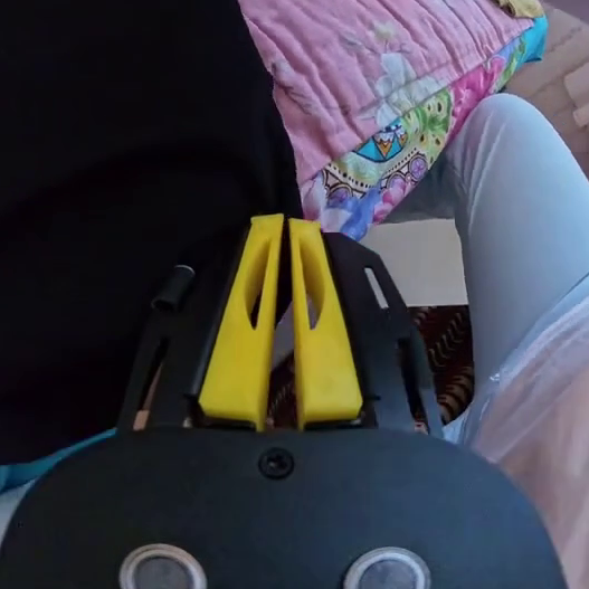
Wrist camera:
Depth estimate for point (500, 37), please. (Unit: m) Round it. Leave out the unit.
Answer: 0.35
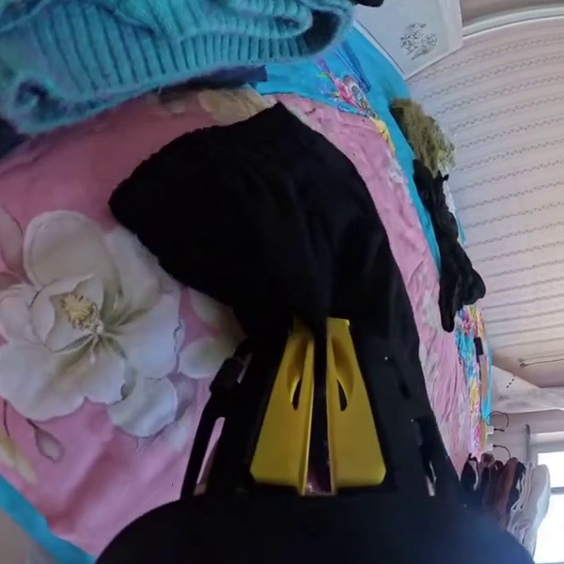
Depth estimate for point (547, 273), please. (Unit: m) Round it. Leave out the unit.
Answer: 1.29
